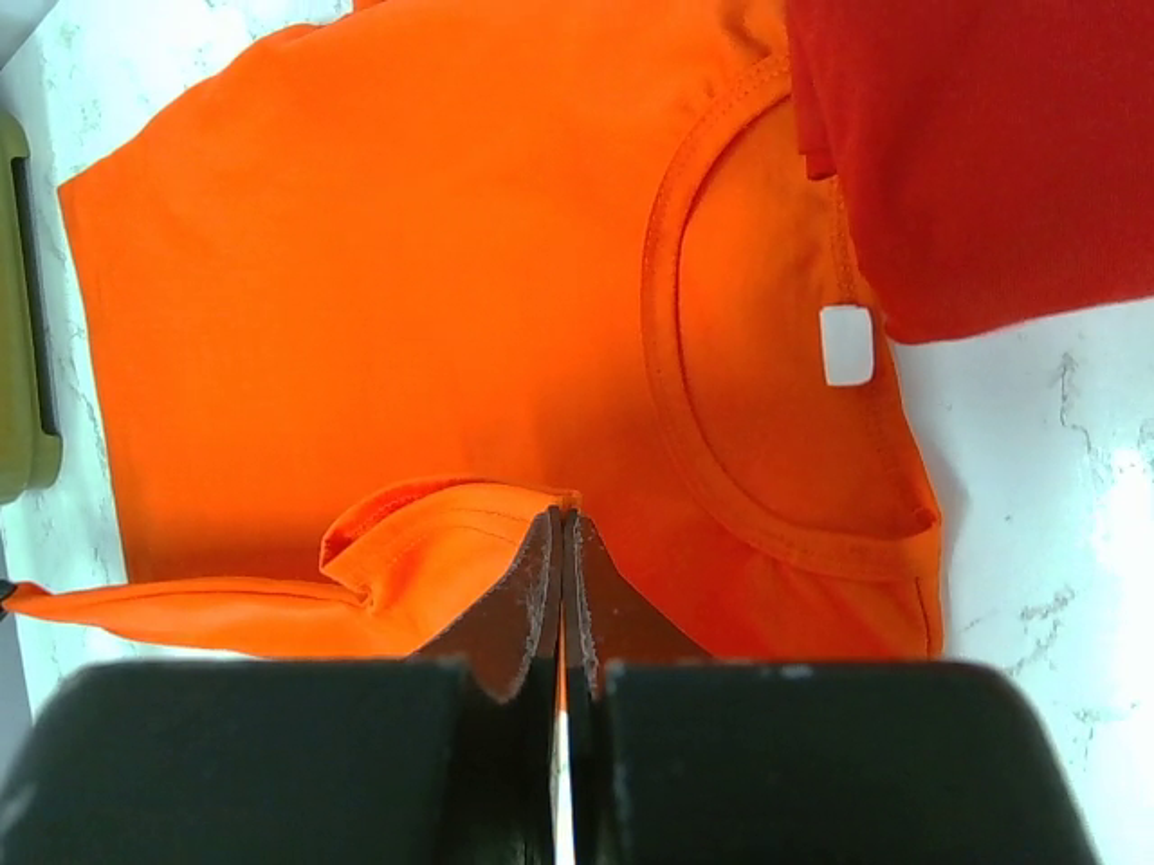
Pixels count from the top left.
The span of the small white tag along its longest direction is 27mm.
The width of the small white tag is 16mm.
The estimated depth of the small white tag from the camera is 233mm.
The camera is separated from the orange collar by 269mm.
